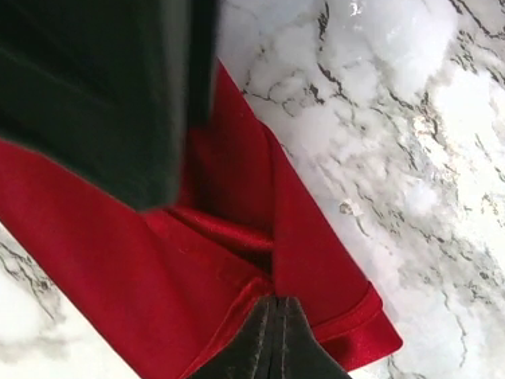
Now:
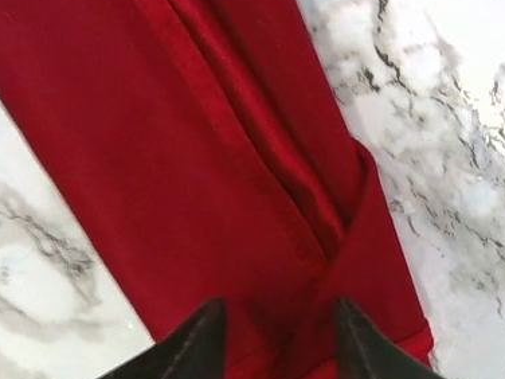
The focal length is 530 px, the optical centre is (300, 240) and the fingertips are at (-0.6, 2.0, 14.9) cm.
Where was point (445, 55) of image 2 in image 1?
[380, 70]
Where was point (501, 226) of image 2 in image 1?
[441, 223]
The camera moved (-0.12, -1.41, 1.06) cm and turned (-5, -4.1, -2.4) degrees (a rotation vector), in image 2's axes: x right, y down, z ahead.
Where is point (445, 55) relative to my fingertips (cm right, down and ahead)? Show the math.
Match in image 1: (380, 70)
Lens distortion: small
Without the rotation = (380, 70) rotated by (5, 4.1, 2.4) degrees = (431, 19)
Shift in y = 19 - 55 = -36 px
Pixels from centre = 19 - 240 = -221 px
Depth = (focal length * move down - pixels from centre * move ahead) / shift = (530 * (-1.41) - (-221) * 1.06) / (-36) = (-747.3 - (-234.26)) / (-36) = -513.04 / (-36) = 14.3 cm
Right of the camera = (x - centre x) * depth / focal length = (445 - 300) * 14.3 / 530 = 3.9 cm
Down from the camera = (y - centre y) * depth / focal length = (55 - 240) * 14.3 / 530 = -5.0 cm
Offset = (right, down, depth) - fingertips = (3.9, -5.0, 14.3) - (-0.6, 2.0, 14.9) = (4.5, -7.0, -0.6) cm
Between the fingers? no
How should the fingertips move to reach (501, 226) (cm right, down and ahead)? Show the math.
Match in image 1: (441, 223)
Lens distortion: small
Without the rotation = (441, 223) rotated by (5, 4.1, 2.4) degrees = (485, 182)
Shift in y = 182 - 226 = -44 px
Pixels from centre = 182 - 240 = -58 px
Depth = (focal length * move down - pixels from centre * move ahead) / shift = (530 * (-1.41) - (-58) * 1.06) / (-44) = (-747.3 - (-61.48)) / (-44) = -685.82 / (-44) = 15.6 cm
Right of the camera = (x - centre x) * depth / focal length = (501 - 300) * 15.6 / 530 = 5.9 cm
Down from the camera = (y - centre y) * depth / focal length = (226 - 240) * 15.6 / 530 = -0.4 cm
Offset = (right, down, depth) - fingertips = (5.9, -0.4, 15.6) - (-0.6, 2.0, 14.9) = (6.5, -2.4, 0.7) cm
Between the fingers? no
